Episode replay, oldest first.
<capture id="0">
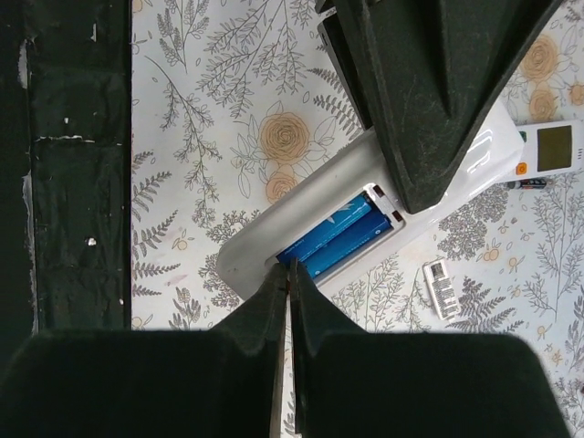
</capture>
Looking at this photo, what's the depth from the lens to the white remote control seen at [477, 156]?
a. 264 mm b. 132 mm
b
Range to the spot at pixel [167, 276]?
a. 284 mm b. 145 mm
a
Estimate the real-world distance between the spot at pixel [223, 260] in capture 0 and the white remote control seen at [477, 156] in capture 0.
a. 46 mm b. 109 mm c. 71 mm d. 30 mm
b
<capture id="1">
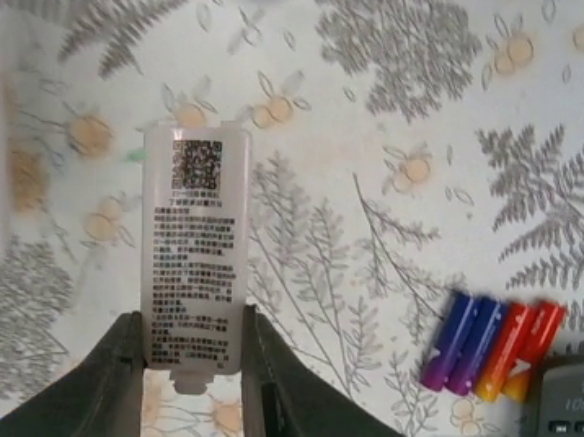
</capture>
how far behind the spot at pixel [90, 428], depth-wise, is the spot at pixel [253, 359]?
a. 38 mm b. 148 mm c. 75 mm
a
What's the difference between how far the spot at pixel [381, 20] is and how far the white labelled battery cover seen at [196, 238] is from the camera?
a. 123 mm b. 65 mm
a
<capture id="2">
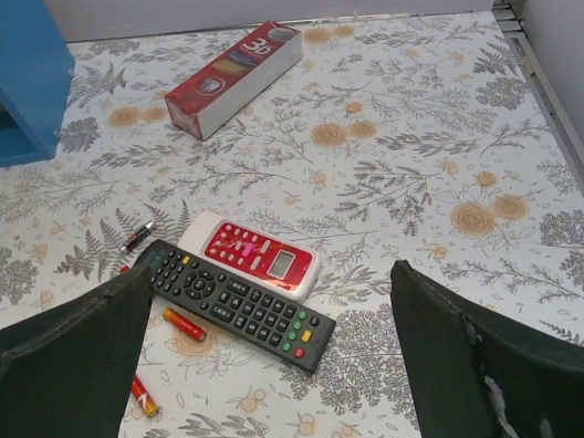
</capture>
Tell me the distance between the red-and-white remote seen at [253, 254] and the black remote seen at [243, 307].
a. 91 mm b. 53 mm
b
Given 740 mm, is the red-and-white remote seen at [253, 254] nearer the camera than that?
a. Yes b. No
a
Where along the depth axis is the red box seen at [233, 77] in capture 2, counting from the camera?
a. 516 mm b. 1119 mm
a
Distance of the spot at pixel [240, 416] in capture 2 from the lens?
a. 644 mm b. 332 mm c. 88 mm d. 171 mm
b
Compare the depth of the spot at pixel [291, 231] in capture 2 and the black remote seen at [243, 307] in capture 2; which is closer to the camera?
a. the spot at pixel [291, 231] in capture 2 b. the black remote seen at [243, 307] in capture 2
b
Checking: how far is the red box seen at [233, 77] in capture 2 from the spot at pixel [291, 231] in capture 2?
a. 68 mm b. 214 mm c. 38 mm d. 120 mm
b
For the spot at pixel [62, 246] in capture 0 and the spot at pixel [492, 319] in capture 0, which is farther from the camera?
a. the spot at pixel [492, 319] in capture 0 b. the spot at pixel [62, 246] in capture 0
a
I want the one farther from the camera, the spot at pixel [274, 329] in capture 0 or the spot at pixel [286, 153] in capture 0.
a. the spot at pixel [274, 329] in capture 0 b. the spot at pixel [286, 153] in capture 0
b
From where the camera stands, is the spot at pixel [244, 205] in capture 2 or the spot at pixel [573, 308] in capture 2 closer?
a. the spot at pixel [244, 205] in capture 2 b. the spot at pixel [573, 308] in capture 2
b
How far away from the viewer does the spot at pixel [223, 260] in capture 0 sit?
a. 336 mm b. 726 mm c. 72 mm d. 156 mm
d
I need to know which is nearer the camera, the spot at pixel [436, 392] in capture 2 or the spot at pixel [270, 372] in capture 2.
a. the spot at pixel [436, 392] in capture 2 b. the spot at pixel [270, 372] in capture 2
a
